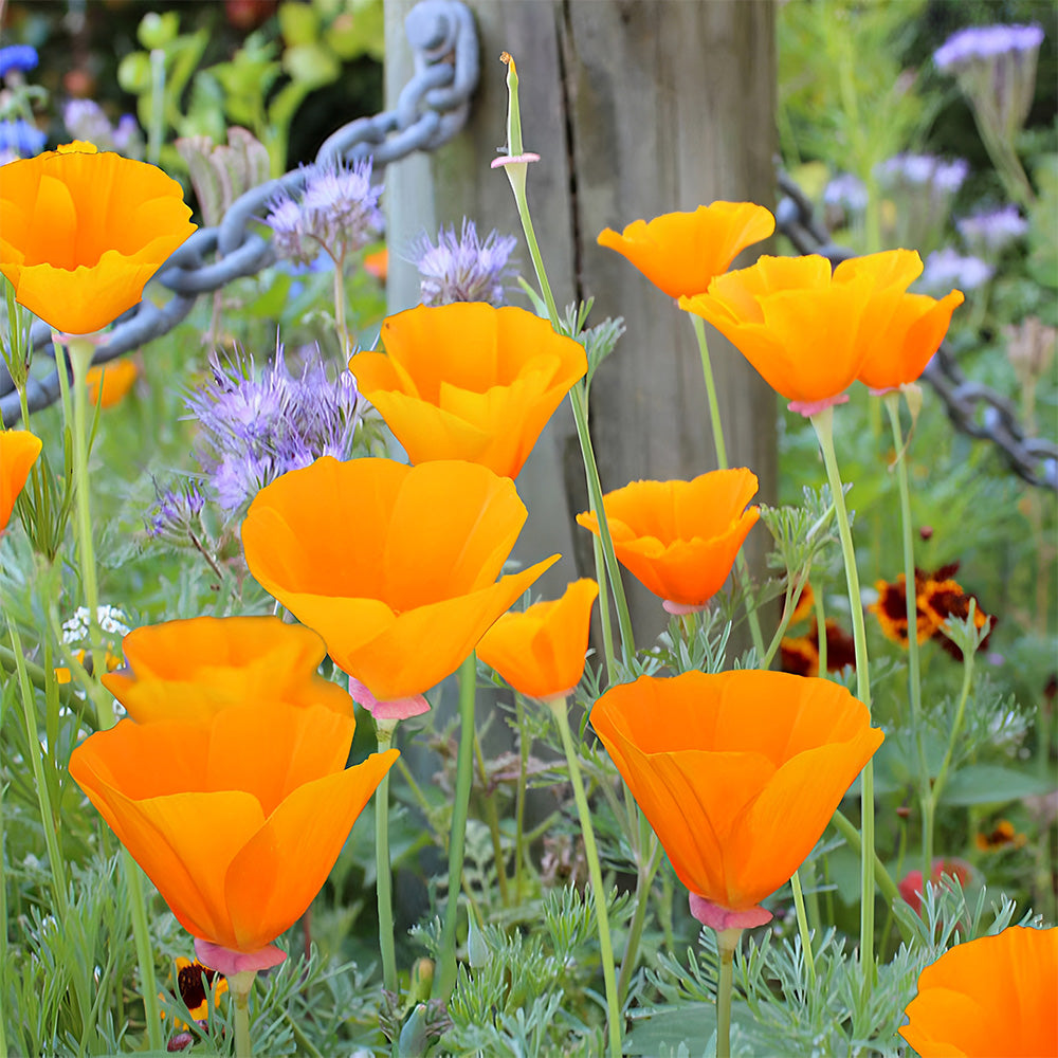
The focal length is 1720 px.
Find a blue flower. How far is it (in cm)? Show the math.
Pixel: (463, 266)
Edge pixels: (419, 272), (509, 258)
Apparent size = √((509 - 419)² + (272 - 258)²) = 91 px
Physical size ≈ 2.6 cm
Depth = focal length × physical size / apparent size = 1720 × 2.6 / 91 = 49.1 cm
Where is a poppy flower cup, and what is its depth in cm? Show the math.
Pixel: (232, 815)
Edge pixels: (73, 777), (346, 834)
Apparent size = √((346 - 73)² + (834 - 777)²) = 279 px
Physical size ≈ 5.0 cm
Depth = focal length × physical size / apparent size = 1720 × 5.0 / 279 = 30.8 cm
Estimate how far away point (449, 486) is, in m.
0.34
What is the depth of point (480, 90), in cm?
61.4
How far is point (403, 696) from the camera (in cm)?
32.7
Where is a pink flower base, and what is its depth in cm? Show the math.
Pixel: (237, 958)
Edge pixels: (195, 953), (283, 960)
Apparent size = √((283 - 195)² + (960 - 953)²) = 88 px
Physical size ≈ 1.6 cm
Depth = focal length × physical size / apparent size = 1720 × 1.6 / 88 = 31.3 cm
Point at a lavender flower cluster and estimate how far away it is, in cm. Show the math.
Pixel: (270, 423)
Edge pixels: (196, 451), (357, 391)
Apparent size = √((357 - 196)² + (451 - 391)²) = 172 px
Physical size ≈ 4.3 cm
Depth = focal length × physical size / apparent size = 1720 × 4.3 / 172 = 43.0 cm
